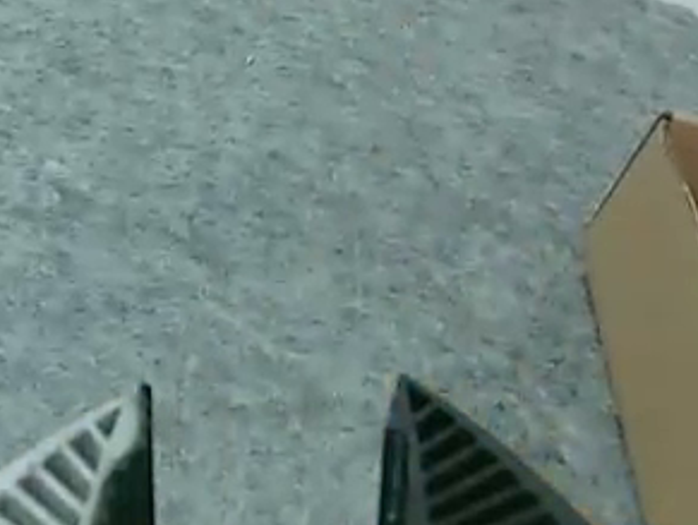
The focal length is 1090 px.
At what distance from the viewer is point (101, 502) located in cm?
10.9

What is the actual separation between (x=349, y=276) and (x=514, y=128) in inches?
4.82

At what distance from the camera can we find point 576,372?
1.197 feet

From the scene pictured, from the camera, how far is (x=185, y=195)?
35.7cm

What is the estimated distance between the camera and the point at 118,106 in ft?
1.22

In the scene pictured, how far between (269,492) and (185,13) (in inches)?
8.17

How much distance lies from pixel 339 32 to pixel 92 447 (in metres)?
0.35

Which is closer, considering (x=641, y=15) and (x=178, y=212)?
(x=178, y=212)

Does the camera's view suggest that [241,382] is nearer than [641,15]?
Yes

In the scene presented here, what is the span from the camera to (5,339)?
0.30 meters

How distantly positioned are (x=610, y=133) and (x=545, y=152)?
38 mm

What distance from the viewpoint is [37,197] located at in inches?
13.10

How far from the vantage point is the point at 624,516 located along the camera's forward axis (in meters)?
0.33

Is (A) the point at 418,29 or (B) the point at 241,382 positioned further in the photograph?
(A) the point at 418,29

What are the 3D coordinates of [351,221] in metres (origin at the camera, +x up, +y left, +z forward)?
(0.014, -0.001, 0.378)

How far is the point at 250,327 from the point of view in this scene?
332mm

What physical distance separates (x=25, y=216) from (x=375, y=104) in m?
0.15

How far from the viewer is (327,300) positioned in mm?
350

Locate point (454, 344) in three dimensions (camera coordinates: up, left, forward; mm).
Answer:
(-26, -34, 355)

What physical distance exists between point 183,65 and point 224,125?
3.2cm

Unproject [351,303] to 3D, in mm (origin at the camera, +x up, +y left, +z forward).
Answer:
(-13, -1, 353)
